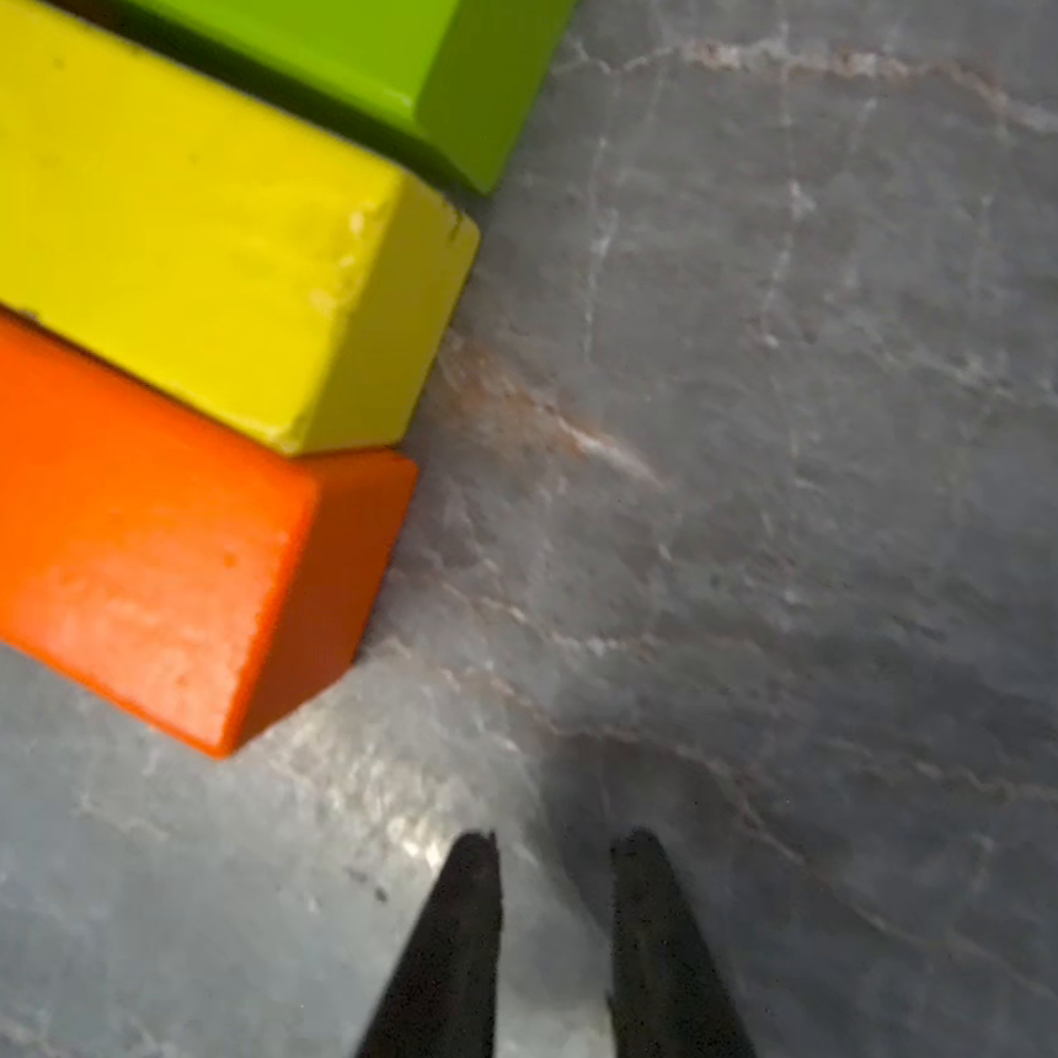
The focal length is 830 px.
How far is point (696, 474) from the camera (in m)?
0.105
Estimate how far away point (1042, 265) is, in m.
0.098
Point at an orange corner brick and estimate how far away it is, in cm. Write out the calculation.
Pixel: (165, 557)
Endpoints: (36, 657), (140, 384)
Apparent size = sqrt((140 - 36)^2 + (657 - 384)^2) = 292 px
Physical size: about 2.9 cm
Depth = focal length * physical size / apparent size = 830 * 2.9 / 292 = 8.2 cm
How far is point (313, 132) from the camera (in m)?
0.082
